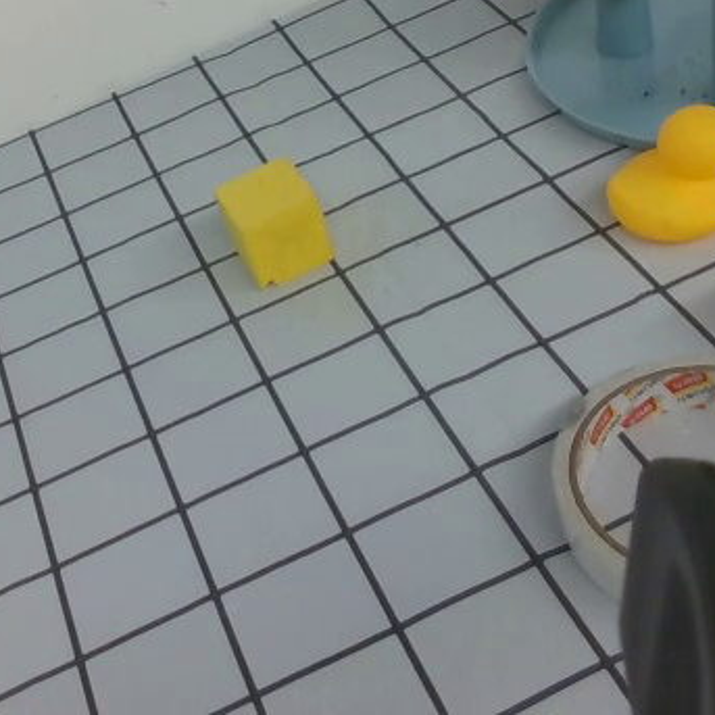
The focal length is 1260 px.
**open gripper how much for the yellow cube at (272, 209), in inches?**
1.4in

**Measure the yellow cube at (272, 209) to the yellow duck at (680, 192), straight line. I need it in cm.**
approx 15.7cm

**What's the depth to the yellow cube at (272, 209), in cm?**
It's roughly 51.3cm from the lens.

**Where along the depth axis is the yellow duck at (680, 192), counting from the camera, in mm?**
Roughly 478mm.

